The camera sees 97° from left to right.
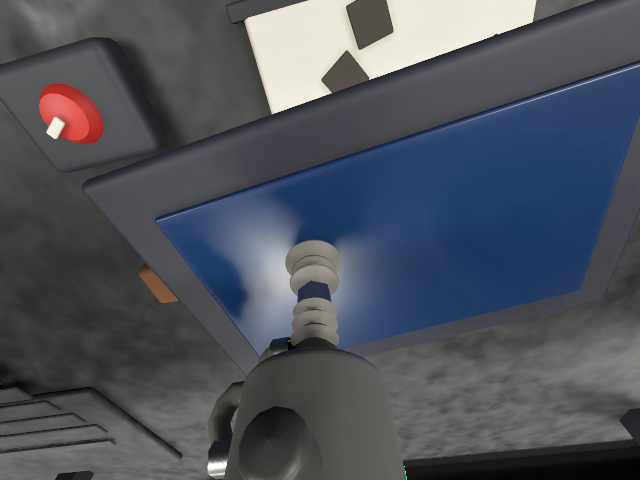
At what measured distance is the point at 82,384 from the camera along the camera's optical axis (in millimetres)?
531

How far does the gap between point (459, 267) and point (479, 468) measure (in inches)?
156.31

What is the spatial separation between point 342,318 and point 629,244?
43.5cm

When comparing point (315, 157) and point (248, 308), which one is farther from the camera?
point (248, 308)

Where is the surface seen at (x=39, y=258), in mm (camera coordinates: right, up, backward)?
(-356, -23, -356)

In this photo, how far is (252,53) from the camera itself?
235 mm

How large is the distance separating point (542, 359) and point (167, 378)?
26.96 inches

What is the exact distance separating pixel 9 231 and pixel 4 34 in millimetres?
221

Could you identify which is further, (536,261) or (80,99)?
(80,99)

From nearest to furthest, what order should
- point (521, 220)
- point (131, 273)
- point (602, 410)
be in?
point (521, 220) → point (131, 273) → point (602, 410)

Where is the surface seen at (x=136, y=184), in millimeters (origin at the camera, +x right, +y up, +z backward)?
(-67, 20, -103)

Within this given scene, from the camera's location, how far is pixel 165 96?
25.2cm

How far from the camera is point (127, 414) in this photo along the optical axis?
0.593m

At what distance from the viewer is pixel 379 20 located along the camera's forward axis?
0.213 metres

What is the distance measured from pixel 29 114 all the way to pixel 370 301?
0.316 m

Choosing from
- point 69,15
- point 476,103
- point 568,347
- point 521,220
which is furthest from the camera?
point 568,347

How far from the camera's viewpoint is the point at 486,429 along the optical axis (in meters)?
0.672

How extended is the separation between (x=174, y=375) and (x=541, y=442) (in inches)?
35.63

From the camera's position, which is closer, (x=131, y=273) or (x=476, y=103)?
(x=476, y=103)

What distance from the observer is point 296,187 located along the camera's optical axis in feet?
0.342

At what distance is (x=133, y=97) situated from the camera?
0.235m

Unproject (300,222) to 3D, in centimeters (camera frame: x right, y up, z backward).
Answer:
(-0.8, 0.7, -11.3)

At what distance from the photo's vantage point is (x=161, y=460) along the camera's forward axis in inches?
28.02
